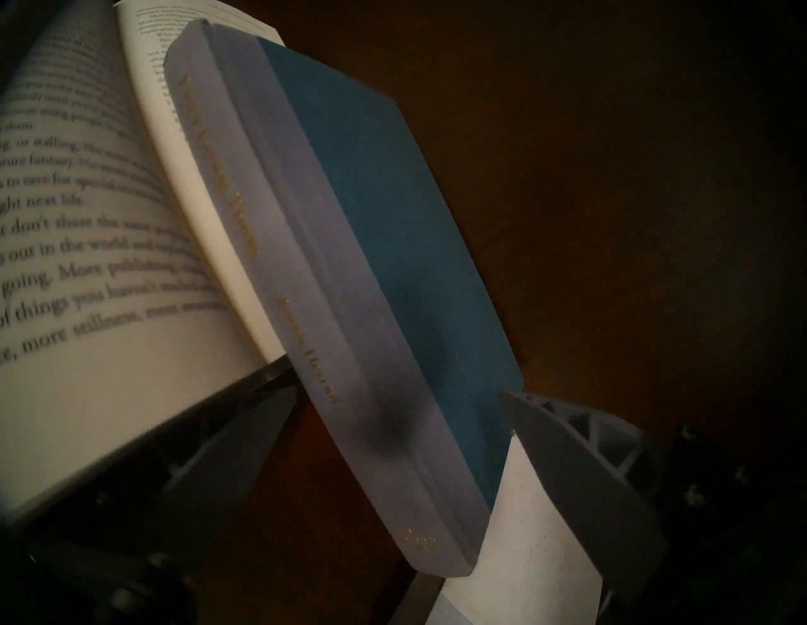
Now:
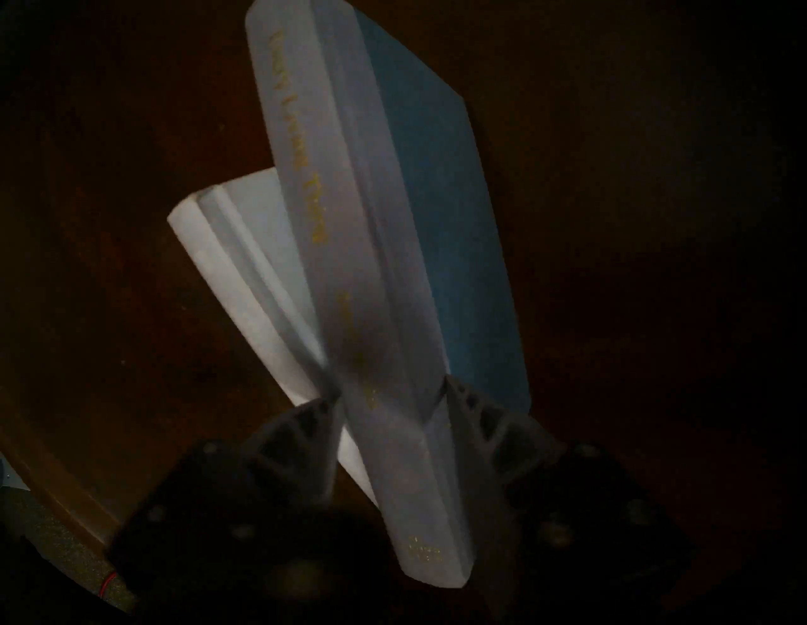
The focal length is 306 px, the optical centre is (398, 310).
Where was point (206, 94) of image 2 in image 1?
[378, 551]
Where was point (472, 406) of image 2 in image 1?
on the gripper
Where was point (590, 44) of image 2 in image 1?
[677, 342]
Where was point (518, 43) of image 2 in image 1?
[606, 344]
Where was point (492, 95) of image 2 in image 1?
[581, 385]
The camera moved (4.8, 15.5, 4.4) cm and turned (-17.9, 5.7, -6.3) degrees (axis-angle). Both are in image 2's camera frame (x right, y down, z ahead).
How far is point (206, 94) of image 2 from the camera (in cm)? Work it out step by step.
Same point in image 1: (378, 551)
Lens distortion: too large to triangulate
Depth ≈ 11.0 cm
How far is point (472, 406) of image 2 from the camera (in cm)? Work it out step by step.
Same point in image 1: it moves with the camera, so can't triangulate
Depth ≈ 10.0 cm
